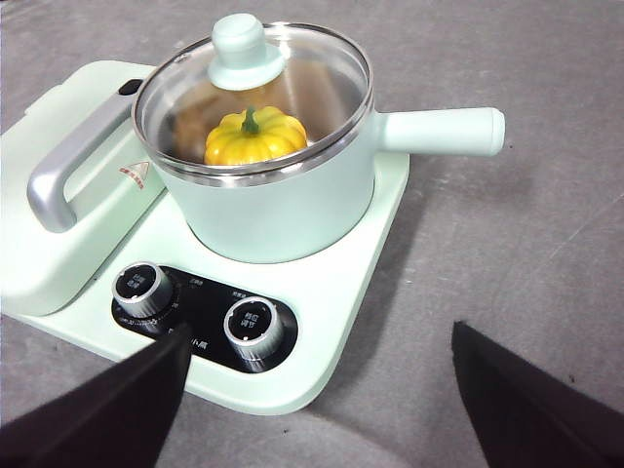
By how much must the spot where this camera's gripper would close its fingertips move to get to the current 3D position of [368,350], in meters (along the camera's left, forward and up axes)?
(-0.034, 0.196, -0.056)

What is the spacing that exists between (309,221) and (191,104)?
0.132 metres

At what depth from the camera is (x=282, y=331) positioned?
10.55 inches

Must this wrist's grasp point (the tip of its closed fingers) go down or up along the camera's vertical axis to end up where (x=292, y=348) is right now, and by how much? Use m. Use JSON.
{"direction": "down", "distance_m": 0.041}

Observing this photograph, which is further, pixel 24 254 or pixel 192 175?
pixel 24 254

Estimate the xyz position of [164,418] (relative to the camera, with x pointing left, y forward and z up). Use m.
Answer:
(0.037, 0.106, -0.045)

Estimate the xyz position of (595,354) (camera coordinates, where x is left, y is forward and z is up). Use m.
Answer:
(-0.186, 0.298, -0.082)

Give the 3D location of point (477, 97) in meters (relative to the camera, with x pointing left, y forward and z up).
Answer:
(-0.172, 0.482, 0.148)

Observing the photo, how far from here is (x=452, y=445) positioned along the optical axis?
0.274 meters

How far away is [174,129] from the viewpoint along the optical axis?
1.032ft

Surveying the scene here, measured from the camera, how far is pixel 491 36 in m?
0.550

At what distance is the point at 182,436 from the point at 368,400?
0.126m

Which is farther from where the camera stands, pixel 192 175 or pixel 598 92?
pixel 598 92

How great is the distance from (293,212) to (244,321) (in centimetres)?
7.2

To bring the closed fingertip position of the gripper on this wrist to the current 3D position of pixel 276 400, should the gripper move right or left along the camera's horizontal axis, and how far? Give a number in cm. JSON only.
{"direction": "left", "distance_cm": 2.5}

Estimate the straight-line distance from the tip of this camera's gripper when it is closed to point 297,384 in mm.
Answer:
142

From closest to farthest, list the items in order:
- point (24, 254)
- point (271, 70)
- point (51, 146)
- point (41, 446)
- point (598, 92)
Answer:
point (41, 446) < point (271, 70) < point (24, 254) < point (51, 146) < point (598, 92)

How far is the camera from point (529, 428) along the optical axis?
0.083 m

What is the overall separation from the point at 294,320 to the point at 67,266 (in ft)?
0.519

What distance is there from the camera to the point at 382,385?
0.302m

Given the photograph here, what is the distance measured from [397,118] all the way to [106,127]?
206 mm

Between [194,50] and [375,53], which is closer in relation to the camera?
[194,50]

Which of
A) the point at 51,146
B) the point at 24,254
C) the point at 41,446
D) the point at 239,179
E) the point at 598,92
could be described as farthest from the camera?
the point at 598,92

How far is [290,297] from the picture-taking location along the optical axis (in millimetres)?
290

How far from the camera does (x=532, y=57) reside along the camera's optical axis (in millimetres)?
514

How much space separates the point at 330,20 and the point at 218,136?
391 mm

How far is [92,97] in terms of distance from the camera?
1.355 ft
